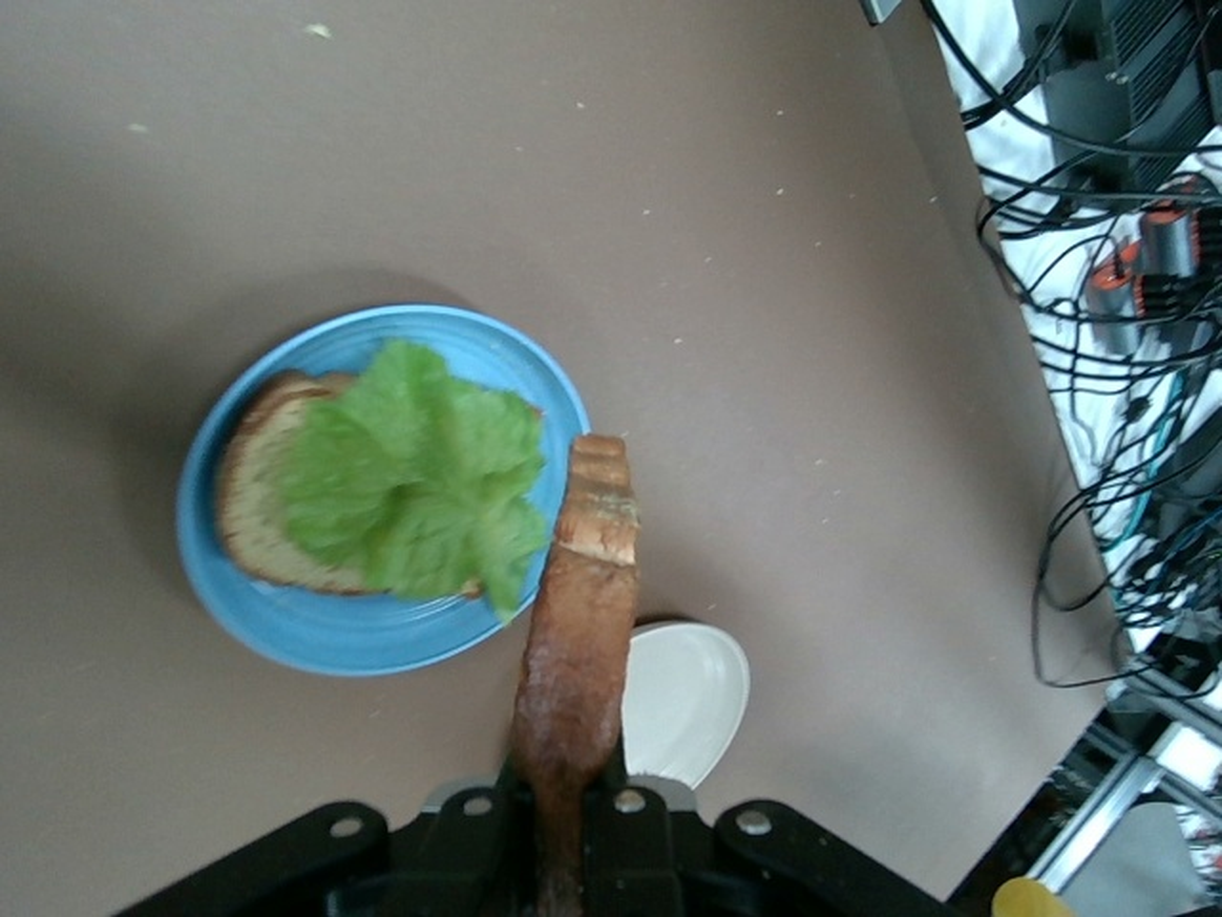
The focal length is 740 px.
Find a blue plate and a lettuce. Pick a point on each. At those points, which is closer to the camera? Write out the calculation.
Blue plate: pixel (333, 635), depth ≈ 38.2 cm
Lettuce: pixel (413, 469), depth ≈ 34.2 cm
Compare the depths: 34.2 < 38.2
Closer: lettuce
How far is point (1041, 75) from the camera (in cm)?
47.1
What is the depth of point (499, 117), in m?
0.331
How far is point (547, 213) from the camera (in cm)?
36.2
